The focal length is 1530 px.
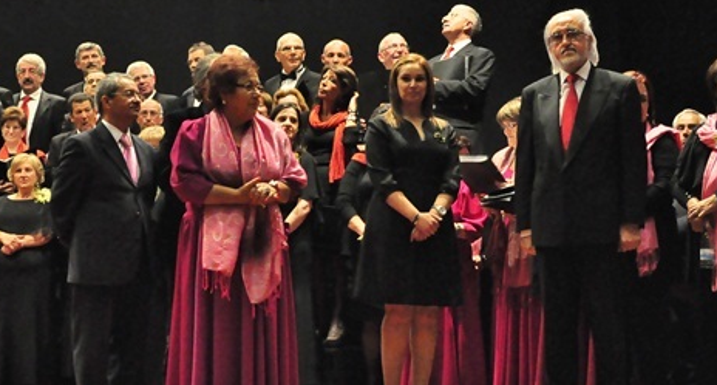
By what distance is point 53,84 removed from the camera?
1073cm

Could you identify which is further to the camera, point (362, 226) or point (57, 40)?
point (57, 40)

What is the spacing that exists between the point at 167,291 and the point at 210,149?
1836 millimetres

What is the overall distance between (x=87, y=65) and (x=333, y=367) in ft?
9.55

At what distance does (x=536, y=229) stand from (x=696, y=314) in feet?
3.03

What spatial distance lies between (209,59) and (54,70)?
5.22 meters

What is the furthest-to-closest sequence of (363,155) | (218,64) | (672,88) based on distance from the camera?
(672,88) > (363,155) > (218,64)

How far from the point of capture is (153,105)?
7.93 m

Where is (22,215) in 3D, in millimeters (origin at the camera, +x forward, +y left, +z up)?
(7999, 1779, -123)

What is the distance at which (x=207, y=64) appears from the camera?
225 inches

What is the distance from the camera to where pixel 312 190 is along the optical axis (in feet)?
23.6

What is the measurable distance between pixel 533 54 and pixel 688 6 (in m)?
1.58

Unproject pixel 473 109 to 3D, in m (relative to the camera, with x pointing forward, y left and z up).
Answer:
(7.39, -0.55, 0.40)

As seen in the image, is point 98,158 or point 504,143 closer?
point 98,158

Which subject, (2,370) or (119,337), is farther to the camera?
(2,370)

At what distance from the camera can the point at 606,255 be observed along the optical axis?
5711 millimetres

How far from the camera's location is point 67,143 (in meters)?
6.04

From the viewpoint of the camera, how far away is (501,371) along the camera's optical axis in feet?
22.4

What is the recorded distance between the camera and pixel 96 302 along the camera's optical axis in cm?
602

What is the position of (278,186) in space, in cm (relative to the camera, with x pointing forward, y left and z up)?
(557, 29, 2)

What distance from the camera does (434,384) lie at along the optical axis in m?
7.03

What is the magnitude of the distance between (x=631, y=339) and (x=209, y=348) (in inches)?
76.3

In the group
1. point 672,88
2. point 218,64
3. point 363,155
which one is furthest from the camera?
point 672,88
